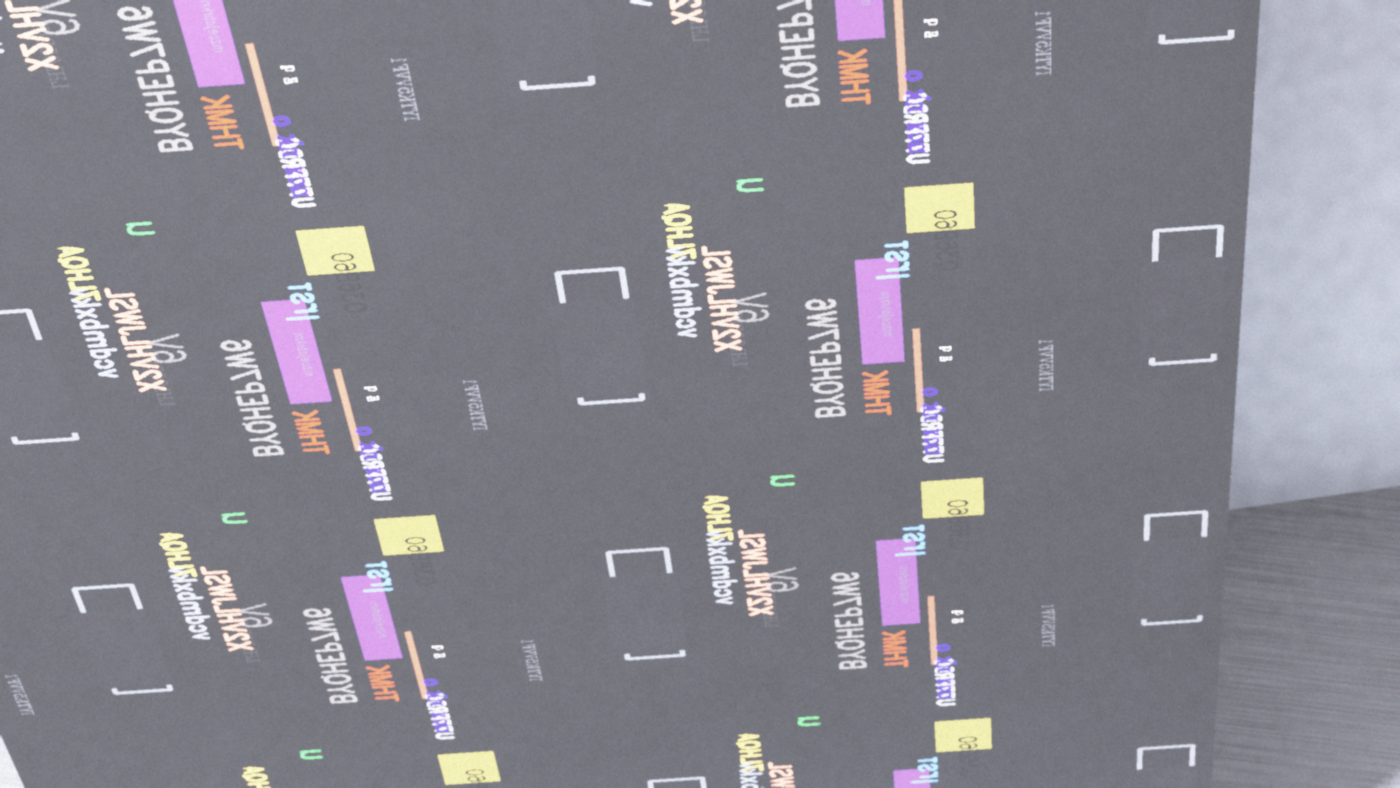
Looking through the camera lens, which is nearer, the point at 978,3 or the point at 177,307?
the point at 978,3

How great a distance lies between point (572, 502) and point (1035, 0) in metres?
0.131

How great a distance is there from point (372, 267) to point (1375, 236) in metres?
0.218

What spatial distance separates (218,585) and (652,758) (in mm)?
87

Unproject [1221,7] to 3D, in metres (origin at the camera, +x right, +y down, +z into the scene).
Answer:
(0.061, -0.045, 0.552)

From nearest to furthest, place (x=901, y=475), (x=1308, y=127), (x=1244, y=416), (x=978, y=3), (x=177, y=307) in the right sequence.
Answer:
(x=978, y=3) < (x=177, y=307) < (x=901, y=475) < (x=1308, y=127) < (x=1244, y=416)

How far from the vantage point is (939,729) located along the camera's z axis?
2.354ft

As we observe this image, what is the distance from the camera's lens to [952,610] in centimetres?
68.3

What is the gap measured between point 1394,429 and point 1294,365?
0.108 feet

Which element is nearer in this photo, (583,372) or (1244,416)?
(583,372)

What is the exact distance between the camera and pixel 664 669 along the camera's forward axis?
0.696 metres

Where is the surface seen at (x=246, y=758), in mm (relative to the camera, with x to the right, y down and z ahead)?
(-69, 56, 716)

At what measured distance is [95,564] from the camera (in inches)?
25.99

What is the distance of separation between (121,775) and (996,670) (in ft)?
0.445

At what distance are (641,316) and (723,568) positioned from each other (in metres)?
0.072

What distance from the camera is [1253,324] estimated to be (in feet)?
2.531

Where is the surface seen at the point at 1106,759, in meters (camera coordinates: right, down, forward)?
(0.063, 0.057, 0.729)

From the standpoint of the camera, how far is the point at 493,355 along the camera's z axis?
61.5 cm

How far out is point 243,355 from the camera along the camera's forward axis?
2.008ft

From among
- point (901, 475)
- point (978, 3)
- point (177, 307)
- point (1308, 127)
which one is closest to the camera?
point (978, 3)

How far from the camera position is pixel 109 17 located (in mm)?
544

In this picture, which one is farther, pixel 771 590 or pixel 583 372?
pixel 771 590

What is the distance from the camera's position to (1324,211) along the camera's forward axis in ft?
2.439
